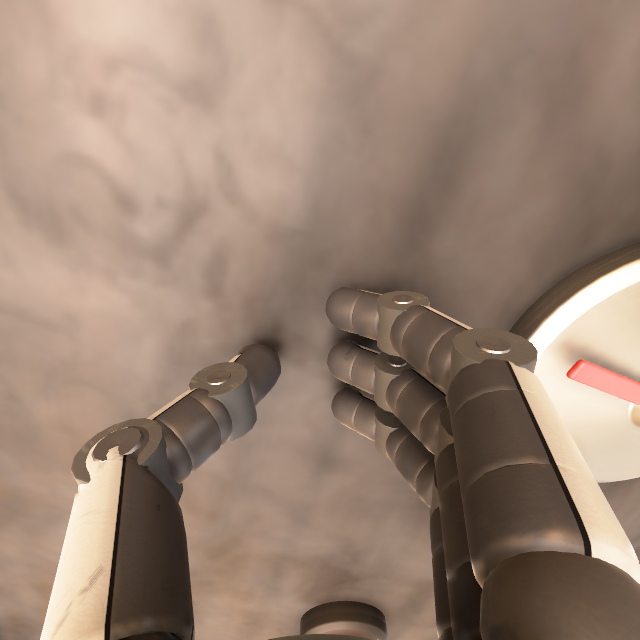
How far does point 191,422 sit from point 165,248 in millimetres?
64

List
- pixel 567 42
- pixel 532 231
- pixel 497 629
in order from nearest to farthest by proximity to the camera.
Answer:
pixel 497 629
pixel 567 42
pixel 532 231

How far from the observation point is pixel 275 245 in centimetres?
12.1

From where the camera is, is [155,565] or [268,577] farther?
[268,577]

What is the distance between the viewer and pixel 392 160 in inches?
4.28

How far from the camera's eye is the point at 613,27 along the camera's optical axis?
0.308ft

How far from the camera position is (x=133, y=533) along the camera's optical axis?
0.210 feet

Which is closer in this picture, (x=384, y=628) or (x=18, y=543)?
(x=18, y=543)

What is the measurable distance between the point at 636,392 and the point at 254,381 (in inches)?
5.36

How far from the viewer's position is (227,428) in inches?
4.06

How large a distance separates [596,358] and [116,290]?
184mm

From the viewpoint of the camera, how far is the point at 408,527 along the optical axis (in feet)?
0.648

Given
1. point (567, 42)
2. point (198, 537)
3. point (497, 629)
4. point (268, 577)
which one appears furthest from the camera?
point (268, 577)

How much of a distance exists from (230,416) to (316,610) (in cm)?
21.8

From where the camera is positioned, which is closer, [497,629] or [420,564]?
[497,629]

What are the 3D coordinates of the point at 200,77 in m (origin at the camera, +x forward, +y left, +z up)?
(0.098, 0.035, 0.072)

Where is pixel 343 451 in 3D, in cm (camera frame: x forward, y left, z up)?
(16.8, -1.2, -6.7)

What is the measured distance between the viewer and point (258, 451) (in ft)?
0.550

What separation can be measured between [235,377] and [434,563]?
0.249 ft

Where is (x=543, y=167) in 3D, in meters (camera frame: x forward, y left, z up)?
(0.110, -0.074, 0.051)

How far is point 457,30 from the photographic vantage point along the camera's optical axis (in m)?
0.094

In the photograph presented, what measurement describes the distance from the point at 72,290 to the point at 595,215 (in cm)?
19.4

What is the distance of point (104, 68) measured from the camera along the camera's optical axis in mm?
97
